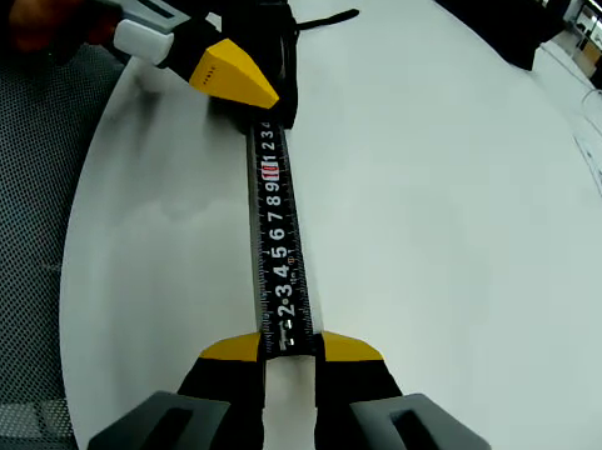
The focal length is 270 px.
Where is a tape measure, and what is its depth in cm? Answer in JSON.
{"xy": [287, 331], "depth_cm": 10.6}
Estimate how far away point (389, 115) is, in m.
0.192
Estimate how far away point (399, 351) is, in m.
0.121
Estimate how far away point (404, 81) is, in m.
0.212
